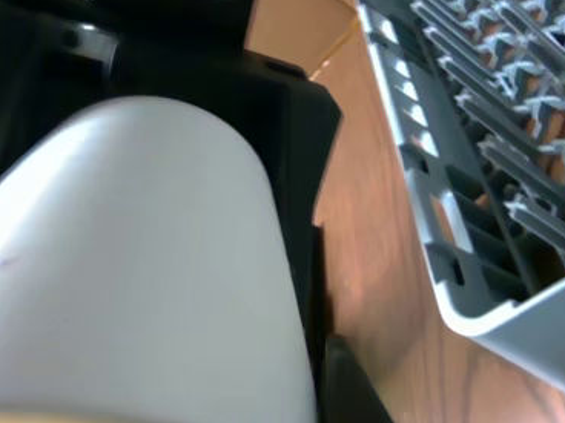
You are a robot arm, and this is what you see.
Question: How far apart, point to point, are the point at (399,413) and the point at (240,337)? Use centimeters.
Answer: 36

Question: How far apart, point to point, are the point at (521,160) and the point at (512,91)? Use centimeters.
Answer: 13

Question: How far apart, point to point, are the point at (300,261) and the point at (492,215)? Use centimeters.
Answer: 28

Question: Let me know the depth of the point at (492,215). Use centimeters.
Answer: 36

Question: Camera-to-point at (399,413) range? Use centimeters.
Answer: 39

Question: camera to the point at (300,261) distance pls
Use centimeters.
Answer: 12

Question: How much farther from the camera is the point at (521,160) than the point at (240,337)? Use centimeters.
Answer: 23

Question: What's the z-distance of the point at (512,91) from the camera? Use centimeters.
Answer: 40

